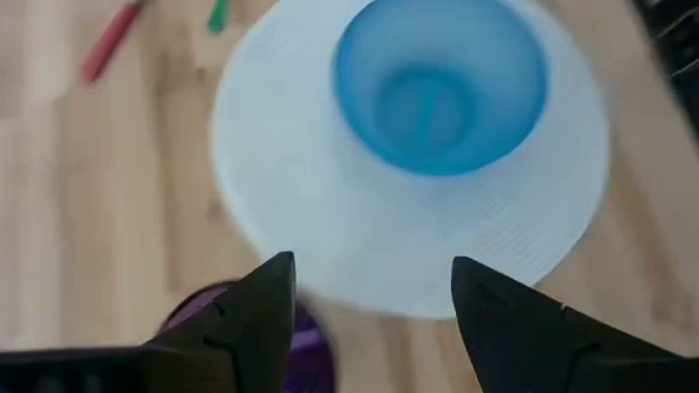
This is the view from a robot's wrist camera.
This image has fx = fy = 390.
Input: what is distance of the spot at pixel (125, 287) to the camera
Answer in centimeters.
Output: 34.1 cm.
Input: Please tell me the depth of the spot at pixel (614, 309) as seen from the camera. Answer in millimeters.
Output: 326 mm.
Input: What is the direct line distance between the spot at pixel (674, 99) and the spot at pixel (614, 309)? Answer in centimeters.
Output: 21.2 cm.
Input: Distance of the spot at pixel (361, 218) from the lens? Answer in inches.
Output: 13.9 in.
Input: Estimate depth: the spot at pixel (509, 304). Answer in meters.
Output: 0.076 m.
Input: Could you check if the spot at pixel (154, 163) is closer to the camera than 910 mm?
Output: Yes.
